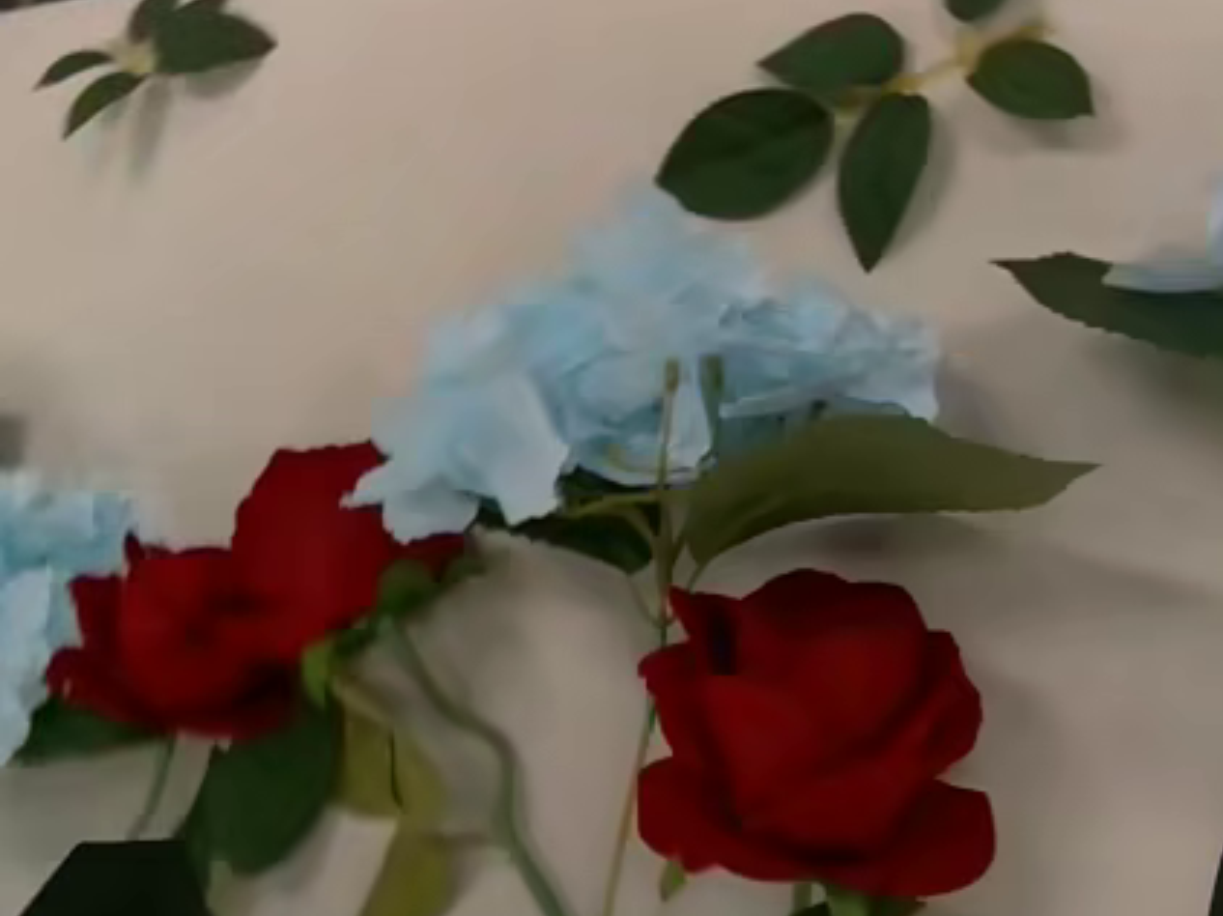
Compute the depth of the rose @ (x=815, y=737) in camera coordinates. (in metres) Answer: 0.274 m
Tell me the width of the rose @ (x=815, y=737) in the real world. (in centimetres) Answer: 8.1 cm
